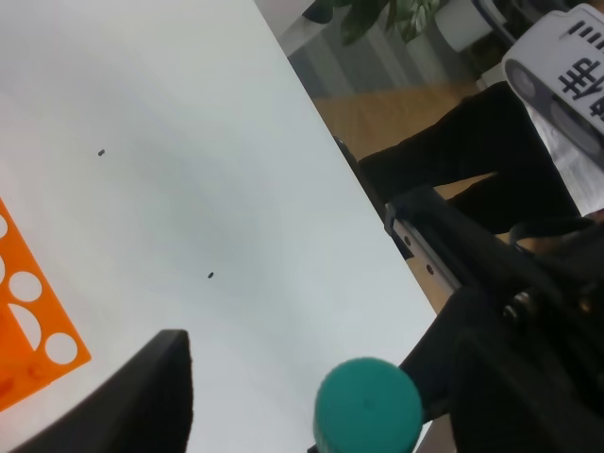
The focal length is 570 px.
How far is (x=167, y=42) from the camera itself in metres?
0.639

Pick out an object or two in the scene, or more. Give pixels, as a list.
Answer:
- teal cap (368, 407)

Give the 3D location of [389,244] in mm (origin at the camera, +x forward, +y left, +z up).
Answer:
(792, -114, -21)

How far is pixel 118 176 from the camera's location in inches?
20.37

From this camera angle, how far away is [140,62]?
59.7 centimetres

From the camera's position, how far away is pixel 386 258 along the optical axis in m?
0.775

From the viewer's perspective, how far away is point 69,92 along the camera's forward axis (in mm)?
518

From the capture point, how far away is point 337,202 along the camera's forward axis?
748 mm

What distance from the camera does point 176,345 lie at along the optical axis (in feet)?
0.357

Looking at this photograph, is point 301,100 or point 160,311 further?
point 301,100

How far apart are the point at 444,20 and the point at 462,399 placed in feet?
15.350

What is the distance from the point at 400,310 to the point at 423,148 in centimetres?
95.7

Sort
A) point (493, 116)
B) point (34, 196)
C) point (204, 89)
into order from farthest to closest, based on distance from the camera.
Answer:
point (493, 116)
point (204, 89)
point (34, 196)

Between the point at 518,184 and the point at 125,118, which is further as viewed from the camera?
the point at 518,184

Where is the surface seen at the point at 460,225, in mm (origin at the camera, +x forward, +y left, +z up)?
(244, -65, 2)

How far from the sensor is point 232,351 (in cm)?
52.7

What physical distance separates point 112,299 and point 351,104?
249.0cm

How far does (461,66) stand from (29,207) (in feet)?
13.868
